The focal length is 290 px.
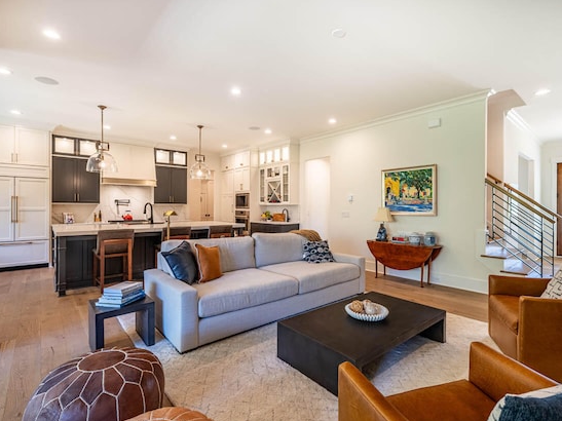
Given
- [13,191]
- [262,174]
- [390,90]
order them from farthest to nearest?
[262,174] > [13,191] > [390,90]

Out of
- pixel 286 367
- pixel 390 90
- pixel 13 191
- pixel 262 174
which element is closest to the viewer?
pixel 286 367

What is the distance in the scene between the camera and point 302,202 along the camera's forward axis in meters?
6.81

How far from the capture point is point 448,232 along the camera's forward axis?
4324 mm

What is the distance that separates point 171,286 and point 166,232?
89.7 inches

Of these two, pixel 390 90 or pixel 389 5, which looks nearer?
pixel 389 5

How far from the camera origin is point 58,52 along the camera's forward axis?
312 centimetres

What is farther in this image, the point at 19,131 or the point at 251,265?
the point at 19,131

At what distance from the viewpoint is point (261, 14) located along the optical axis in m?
2.41

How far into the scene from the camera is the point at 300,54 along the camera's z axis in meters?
3.02

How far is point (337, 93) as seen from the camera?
13.3ft

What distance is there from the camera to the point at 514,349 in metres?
2.07

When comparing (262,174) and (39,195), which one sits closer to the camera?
(39,195)

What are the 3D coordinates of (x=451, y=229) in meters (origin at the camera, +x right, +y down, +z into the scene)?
(2.59, 0.29, 4.29)

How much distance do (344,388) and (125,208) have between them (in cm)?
743

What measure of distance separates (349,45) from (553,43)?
198 centimetres

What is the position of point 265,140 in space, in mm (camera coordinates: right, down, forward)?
(-358, -1707, 7050)

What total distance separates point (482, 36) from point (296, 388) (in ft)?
11.1

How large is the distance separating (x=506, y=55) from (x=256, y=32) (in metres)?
2.61

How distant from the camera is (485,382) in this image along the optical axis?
1.24 m

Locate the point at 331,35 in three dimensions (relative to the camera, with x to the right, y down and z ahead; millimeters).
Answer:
(471, -1620, 2661)

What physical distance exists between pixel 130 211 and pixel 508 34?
7.73 meters

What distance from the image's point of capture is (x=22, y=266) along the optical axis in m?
5.66
